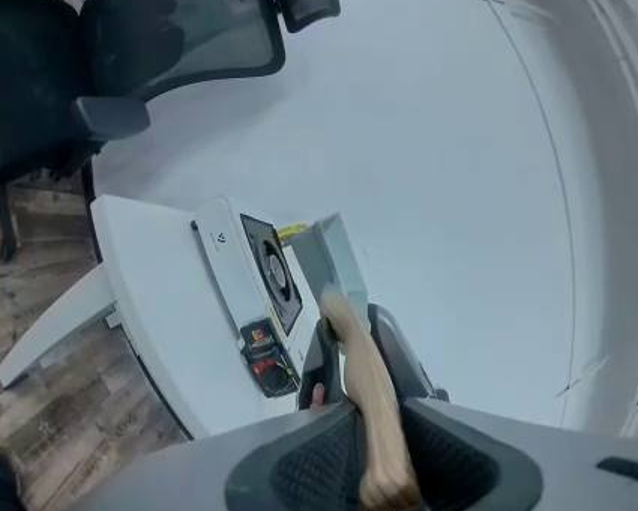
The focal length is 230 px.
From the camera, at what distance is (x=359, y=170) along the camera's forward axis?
769 mm

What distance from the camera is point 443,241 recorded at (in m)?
0.761

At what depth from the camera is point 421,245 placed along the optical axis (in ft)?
2.510

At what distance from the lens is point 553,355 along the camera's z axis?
74.4 centimetres

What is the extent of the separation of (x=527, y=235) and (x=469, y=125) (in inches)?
21.21

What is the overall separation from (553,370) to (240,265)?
5.209ft

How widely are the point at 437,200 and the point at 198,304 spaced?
79.4 cm

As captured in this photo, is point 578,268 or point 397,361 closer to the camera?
point 397,361

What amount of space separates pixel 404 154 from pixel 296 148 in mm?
376

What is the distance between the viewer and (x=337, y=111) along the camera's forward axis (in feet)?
2.519

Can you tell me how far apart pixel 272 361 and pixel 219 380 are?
0.293 ft

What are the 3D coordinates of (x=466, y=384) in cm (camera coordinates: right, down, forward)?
(64.3, 57.1, 77.1)

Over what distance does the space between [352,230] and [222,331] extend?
542mm

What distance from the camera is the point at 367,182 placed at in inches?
30.27

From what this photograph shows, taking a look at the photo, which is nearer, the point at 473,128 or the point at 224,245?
the point at 224,245

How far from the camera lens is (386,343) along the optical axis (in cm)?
15.9

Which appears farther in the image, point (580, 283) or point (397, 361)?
point (580, 283)

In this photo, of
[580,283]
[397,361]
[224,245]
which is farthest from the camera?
[580,283]

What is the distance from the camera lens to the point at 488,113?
73.8 centimetres

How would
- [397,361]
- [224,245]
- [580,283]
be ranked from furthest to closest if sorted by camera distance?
[580,283] > [224,245] > [397,361]

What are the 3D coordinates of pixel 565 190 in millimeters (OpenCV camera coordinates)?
(1181, -394, 724)

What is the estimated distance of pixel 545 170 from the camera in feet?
2.390

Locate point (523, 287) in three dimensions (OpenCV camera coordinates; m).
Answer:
(0.898, 0.116, 0.749)
